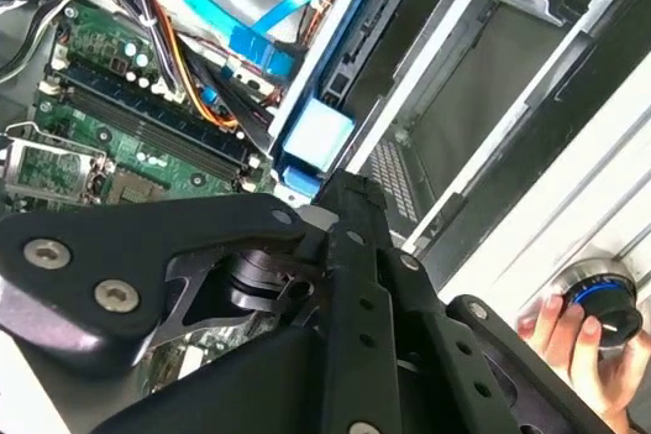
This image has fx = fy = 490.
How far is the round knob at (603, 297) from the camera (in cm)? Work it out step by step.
True size ≈ 7.5 cm
Edge pixels: (576, 262), (633, 335)
Size in the image = √((633 − 576)² + (335 − 262)²) = 93 px
Distance = focal length × true size ÷ size in the image = 490 × 7.5 ÷ 93 = 39.5 cm
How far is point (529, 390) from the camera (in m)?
0.102
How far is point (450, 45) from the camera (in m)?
0.334
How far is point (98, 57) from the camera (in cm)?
33.0
